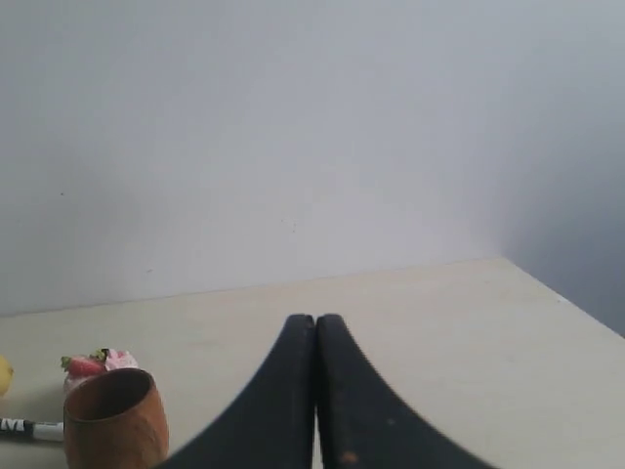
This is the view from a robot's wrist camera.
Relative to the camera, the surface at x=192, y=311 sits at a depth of 65.3cm.
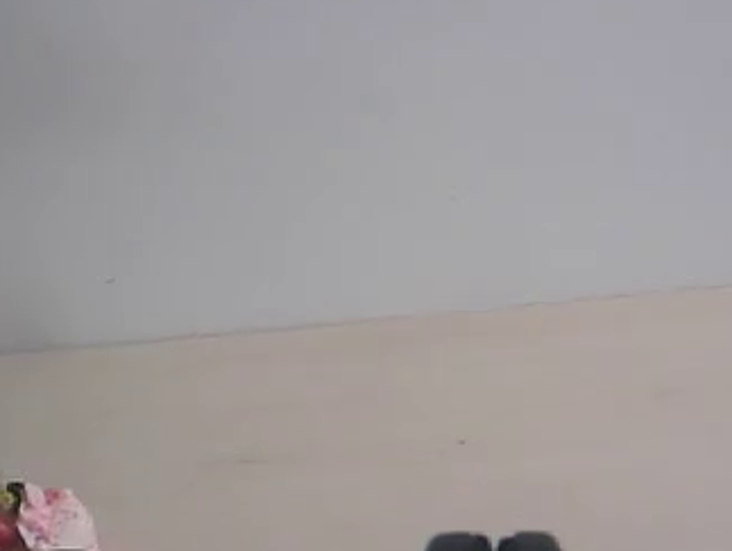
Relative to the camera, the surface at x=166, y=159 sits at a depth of 65.8cm.
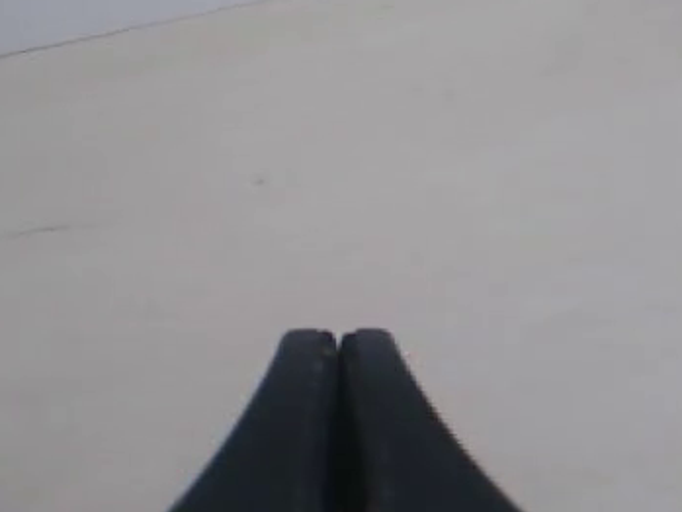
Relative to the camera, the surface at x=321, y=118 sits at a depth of 54.9cm.
